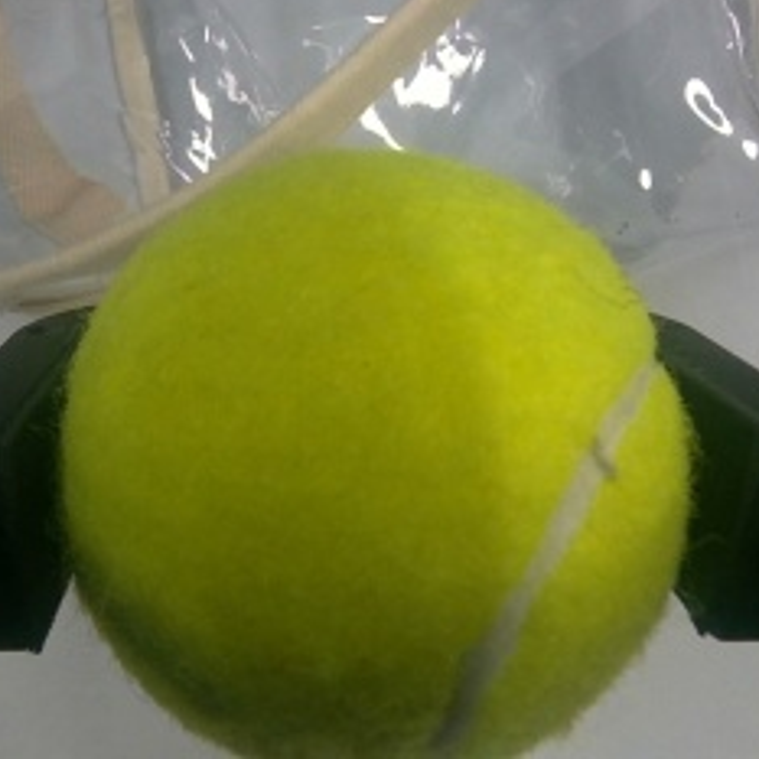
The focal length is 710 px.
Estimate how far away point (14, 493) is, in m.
0.072
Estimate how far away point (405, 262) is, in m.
0.070
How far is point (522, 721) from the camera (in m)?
0.068
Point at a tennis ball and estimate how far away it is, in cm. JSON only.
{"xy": [376, 457], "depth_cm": 6.2}
